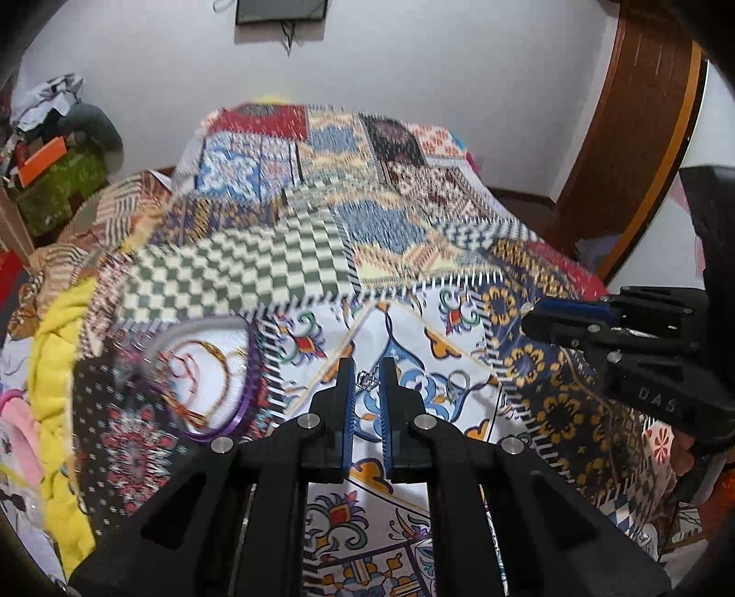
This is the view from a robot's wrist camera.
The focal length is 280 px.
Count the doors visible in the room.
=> one
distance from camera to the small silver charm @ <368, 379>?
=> ~21.5 cm
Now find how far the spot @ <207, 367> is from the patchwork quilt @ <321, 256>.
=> ~14.5 cm
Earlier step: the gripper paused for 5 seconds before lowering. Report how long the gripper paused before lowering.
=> The gripper paused for 5 seconds.
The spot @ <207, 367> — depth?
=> ~17.9 cm
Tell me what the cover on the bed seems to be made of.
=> It seems to be made of fabric.
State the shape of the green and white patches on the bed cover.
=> square checks
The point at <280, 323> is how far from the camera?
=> ~22.9 cm
